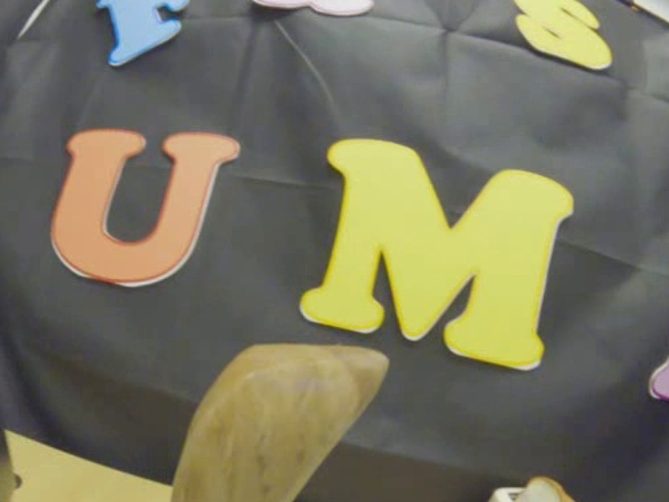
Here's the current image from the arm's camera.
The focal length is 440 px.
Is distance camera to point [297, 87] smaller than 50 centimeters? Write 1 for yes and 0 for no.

0

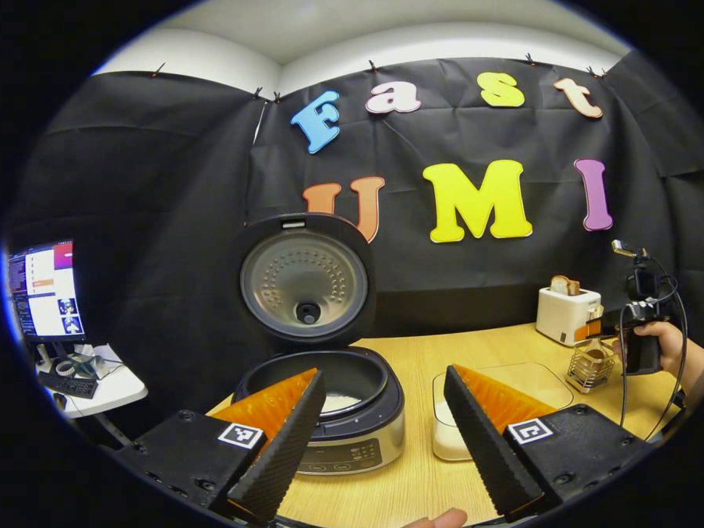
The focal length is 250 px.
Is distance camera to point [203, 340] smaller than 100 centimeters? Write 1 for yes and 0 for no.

1

